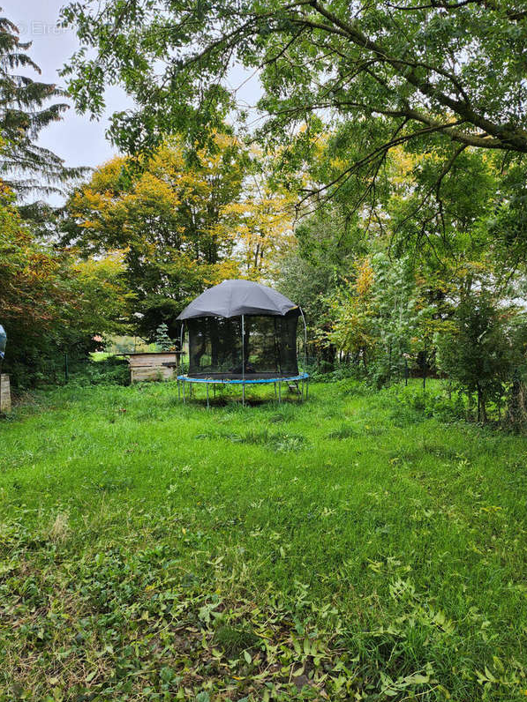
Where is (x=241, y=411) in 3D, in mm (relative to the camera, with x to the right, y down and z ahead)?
(-407, 1118, 6516)

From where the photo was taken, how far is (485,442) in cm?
434

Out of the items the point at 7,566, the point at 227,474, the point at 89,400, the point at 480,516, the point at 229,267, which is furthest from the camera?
the point at 229,267

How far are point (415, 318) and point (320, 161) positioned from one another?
3.50 m

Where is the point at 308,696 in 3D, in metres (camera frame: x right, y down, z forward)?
(0.18, 1.36, 1.39)

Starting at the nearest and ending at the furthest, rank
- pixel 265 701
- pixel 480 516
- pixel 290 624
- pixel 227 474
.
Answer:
pixel 265 701
pixel 290 624
pixel 480 516
pixel 227 474

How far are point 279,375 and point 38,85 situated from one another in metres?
15.7

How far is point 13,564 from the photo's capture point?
215cm

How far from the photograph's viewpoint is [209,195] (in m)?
16.2

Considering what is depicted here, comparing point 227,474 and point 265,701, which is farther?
point 227,474

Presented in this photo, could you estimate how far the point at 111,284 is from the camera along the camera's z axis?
11.1 metres

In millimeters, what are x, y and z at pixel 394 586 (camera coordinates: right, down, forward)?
(712, 1282, 1920)

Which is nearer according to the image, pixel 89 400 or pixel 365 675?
pixel 365 675

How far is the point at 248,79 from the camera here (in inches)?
140

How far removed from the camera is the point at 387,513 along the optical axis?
2729 mm

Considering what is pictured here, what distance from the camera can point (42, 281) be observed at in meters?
7.08

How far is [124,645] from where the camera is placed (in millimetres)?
1646

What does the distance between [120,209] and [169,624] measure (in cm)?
1537

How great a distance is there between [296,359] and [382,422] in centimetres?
332

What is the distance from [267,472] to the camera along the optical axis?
3.58 meters

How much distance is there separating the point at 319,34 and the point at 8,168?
15.4 m

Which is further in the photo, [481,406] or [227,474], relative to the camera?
[481,406]

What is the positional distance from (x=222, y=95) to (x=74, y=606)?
4.49 m
